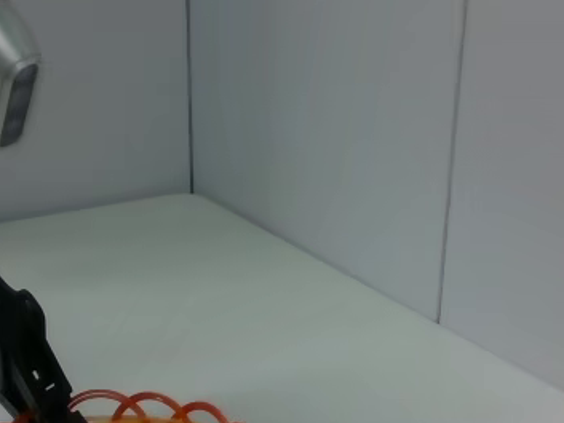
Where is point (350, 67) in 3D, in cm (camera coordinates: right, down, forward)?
(4.9, -10.4, 71.3)

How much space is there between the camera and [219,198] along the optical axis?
93.6 cm

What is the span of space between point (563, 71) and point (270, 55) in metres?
0.31

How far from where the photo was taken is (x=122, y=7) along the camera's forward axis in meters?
0.88

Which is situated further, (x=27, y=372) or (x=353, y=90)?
(x=353, y=90)

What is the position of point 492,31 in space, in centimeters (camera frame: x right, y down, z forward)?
(12.2, -10.4, 58.4)

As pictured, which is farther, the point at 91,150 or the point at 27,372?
the point at 91,150

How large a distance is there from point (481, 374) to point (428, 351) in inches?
1.64

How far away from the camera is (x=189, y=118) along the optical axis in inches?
37.44

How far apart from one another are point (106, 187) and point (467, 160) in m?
0.42

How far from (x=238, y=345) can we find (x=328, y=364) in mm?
65

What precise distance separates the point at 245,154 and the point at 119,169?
5.45 inches

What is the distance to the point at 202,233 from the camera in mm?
869

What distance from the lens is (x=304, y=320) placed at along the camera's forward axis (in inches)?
27.33

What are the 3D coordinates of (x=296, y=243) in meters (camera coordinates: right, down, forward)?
(0.012, 0.027, 0.827)

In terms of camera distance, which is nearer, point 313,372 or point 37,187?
point 313,372

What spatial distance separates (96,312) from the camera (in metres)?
0.70

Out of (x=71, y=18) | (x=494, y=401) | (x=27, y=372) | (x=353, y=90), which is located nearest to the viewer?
(x=27, y=372)

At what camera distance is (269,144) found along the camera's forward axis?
0.83 m

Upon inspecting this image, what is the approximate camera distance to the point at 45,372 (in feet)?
1.36

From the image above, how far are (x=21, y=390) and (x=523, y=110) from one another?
32.8 centimetres

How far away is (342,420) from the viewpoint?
56.1cm

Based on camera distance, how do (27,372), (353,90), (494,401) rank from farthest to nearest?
(353,90), (494,401), (27,372)
